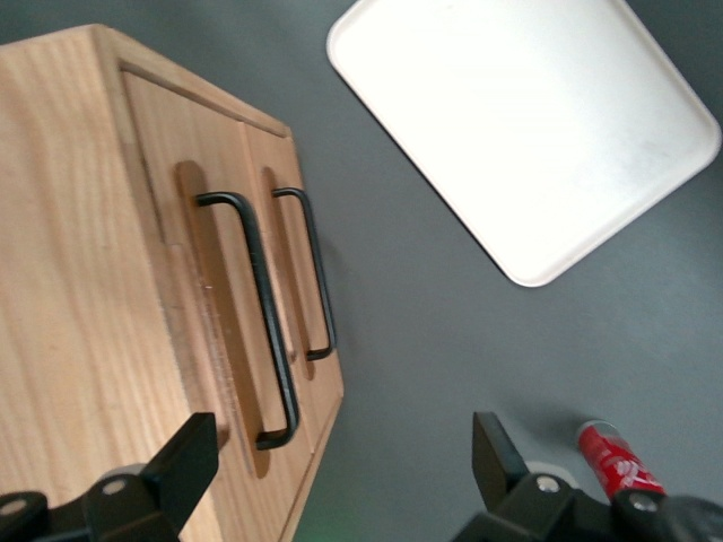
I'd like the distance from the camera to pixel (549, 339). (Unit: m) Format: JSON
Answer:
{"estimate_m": 0.53}
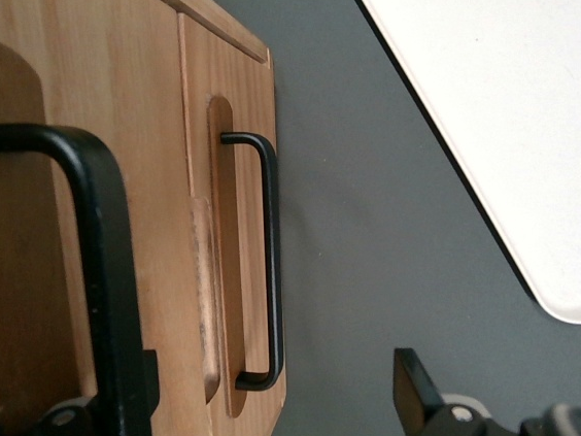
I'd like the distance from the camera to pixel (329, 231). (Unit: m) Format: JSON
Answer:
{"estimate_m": 0.37}
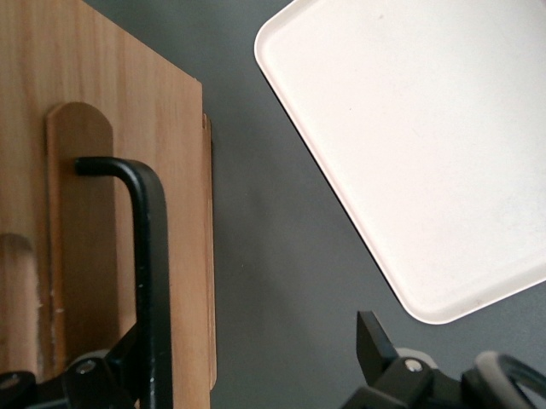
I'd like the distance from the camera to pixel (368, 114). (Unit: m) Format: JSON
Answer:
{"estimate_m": 0.36}
